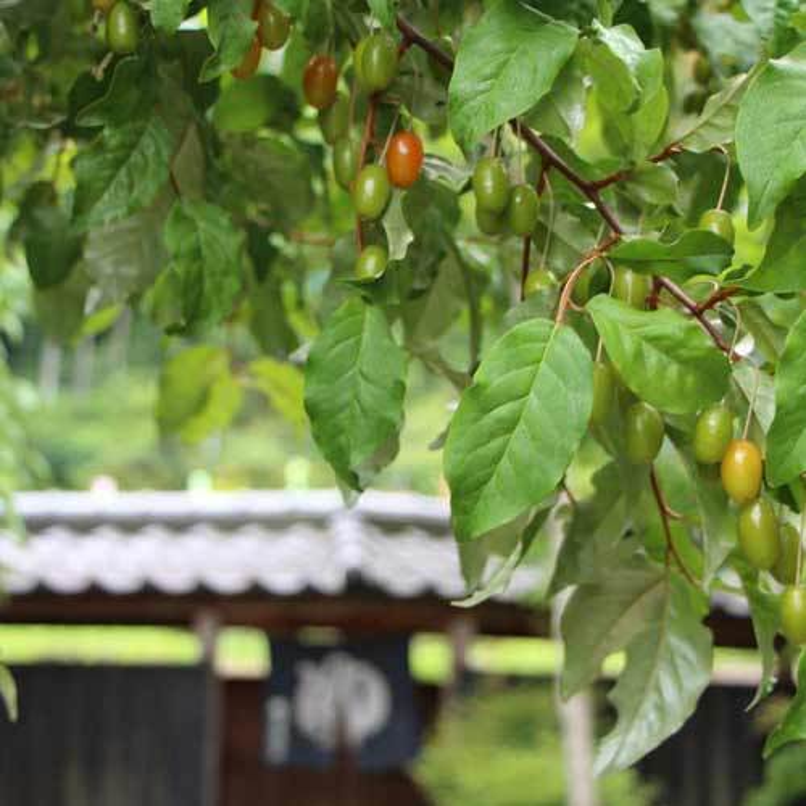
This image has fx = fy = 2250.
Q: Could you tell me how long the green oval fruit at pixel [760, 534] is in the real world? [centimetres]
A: 1.8 cm
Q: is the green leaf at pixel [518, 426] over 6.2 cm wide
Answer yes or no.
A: No
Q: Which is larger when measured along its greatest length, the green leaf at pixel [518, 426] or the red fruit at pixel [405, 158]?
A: The green leaf
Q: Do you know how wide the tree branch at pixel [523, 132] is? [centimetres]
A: 0.4 cm
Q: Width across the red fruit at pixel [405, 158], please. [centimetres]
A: 0.9 cm
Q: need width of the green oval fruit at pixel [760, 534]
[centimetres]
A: 1.0 cm
